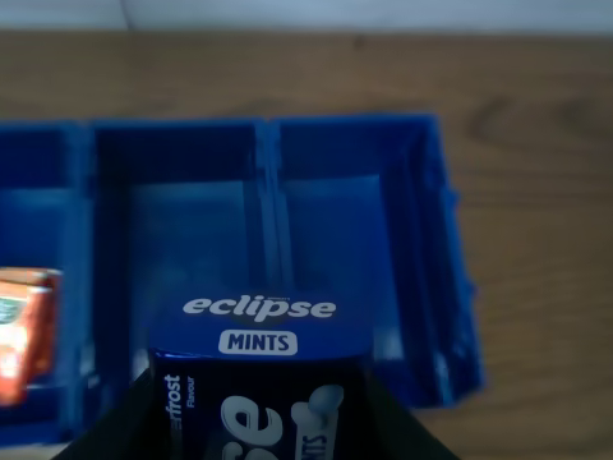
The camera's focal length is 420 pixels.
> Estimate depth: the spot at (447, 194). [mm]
234mm
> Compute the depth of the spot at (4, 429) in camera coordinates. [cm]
21.1cm
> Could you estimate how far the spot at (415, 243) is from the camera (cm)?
26.5cm
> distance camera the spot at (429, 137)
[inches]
9.6in
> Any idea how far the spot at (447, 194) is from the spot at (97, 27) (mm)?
282mm
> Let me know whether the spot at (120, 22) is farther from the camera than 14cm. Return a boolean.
True
